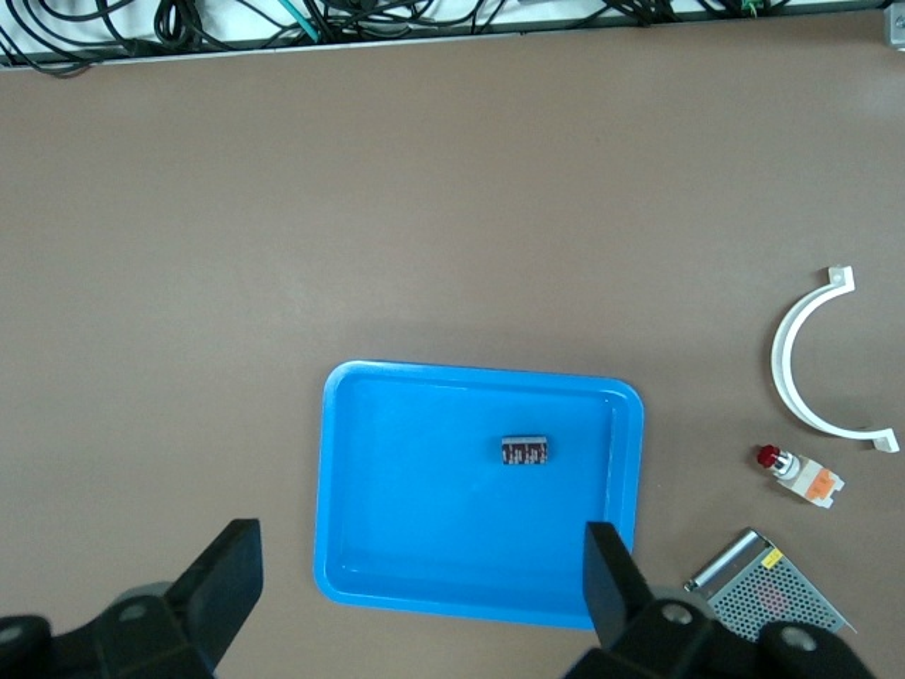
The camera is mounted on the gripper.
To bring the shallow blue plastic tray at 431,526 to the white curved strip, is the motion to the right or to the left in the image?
Right.
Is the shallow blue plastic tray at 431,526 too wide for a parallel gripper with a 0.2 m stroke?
Yes.
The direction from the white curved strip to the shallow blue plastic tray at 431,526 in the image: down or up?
Down.
